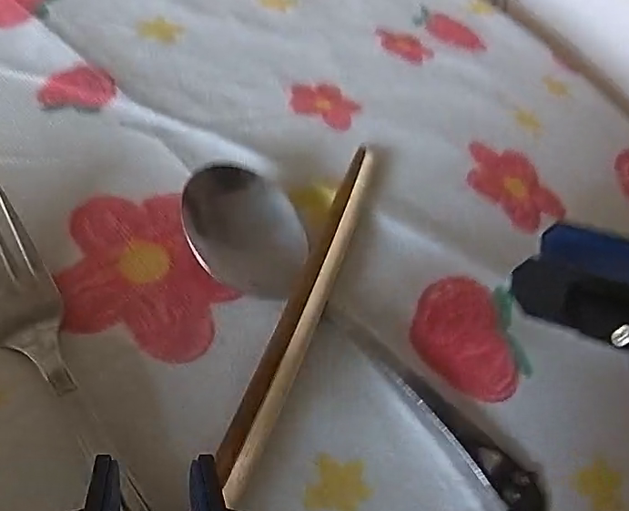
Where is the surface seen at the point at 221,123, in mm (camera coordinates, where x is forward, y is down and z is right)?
(229, -56, -37)

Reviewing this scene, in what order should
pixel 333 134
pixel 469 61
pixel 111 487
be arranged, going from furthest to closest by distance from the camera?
pixel 469 61 > pixel 333 134 > pixel 111 487

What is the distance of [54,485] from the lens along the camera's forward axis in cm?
12.7

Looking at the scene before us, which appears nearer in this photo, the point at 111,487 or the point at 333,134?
the point at 111,487

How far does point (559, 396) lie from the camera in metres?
0.195

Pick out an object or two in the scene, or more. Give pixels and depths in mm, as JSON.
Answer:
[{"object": "metal spoon", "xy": [242, 238], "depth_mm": 180}, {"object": "metal fork", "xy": [9, 295], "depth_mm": 155}]

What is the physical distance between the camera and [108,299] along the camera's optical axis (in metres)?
0.166

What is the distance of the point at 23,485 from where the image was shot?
0.408 ft

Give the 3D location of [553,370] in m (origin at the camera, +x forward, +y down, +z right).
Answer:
(0.202, 0.040, 0.095)

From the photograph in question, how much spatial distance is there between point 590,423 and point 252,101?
0.631 feet

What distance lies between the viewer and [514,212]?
0.815 feet

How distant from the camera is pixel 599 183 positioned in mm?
294

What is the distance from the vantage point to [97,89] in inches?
8.81

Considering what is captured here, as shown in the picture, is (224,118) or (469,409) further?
(224,118)

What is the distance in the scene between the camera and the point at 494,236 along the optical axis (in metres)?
0.234

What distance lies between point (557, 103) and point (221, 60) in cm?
21.8

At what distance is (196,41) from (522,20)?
1696 millimetres

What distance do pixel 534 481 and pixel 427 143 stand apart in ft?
0.507
